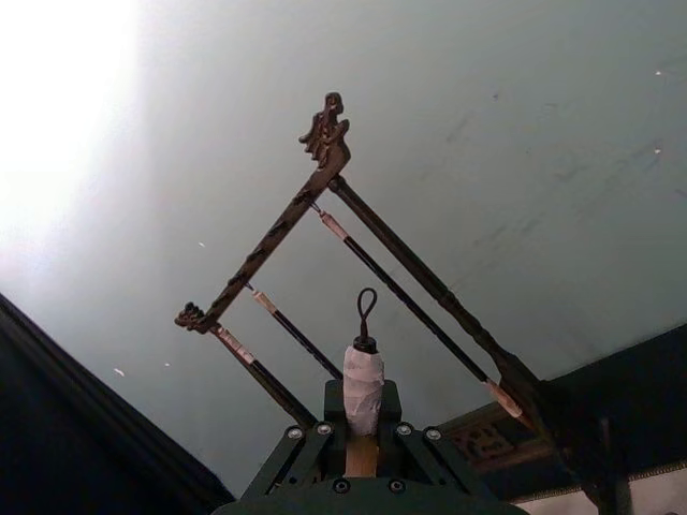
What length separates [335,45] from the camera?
425 mm

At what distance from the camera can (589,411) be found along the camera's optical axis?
0.41 meters

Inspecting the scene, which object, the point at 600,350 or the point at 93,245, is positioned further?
the point at 93,245

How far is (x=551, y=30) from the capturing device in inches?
13.60

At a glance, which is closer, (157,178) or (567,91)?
(567,91)

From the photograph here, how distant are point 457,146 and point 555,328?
0.23 meters

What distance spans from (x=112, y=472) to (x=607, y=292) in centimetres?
106.4

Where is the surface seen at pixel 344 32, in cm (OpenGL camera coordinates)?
(0.3, 22.3, -41.5)

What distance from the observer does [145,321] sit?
2.709ft

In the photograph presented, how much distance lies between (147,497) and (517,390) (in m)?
0.99

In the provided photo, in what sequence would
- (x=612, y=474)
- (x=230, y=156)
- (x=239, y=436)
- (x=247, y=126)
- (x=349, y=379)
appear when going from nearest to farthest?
(x=349, y=379) → (x=612, y=474) → (x=247, y=126) → (x=230, y=156) → (x=239, y=436)

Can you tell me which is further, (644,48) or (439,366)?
(439,366)

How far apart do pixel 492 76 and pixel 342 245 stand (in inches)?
10.06

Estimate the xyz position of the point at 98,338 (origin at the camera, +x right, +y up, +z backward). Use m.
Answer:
(-0.547, -0.182, -0.945)

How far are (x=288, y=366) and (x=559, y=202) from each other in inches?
19.10

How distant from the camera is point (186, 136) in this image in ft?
1.84

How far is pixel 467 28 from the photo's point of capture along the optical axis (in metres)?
0.37

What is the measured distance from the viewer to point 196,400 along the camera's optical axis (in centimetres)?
89.1

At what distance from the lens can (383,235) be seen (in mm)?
315

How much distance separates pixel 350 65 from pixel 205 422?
802 millimetres

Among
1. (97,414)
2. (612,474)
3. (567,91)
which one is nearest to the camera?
(612,474)

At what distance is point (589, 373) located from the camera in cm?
45.5

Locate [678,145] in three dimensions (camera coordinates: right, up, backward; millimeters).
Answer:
(280, 93, -347)
